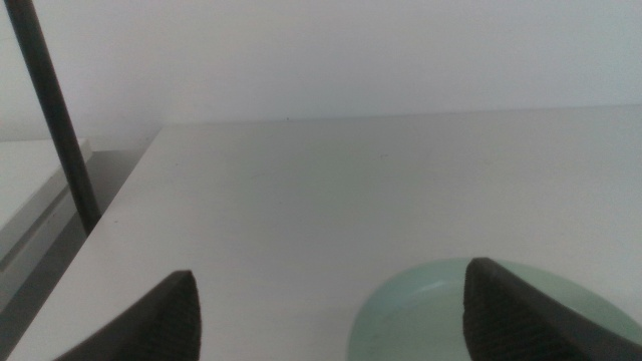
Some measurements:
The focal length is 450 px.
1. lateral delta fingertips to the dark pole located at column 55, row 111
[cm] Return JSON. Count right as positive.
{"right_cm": -22.2}
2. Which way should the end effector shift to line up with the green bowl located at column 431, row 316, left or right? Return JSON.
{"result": "right"}
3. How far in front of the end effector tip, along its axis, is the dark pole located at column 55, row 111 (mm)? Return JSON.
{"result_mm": 272}
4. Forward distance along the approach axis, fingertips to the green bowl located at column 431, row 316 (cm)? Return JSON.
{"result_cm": 16.1}
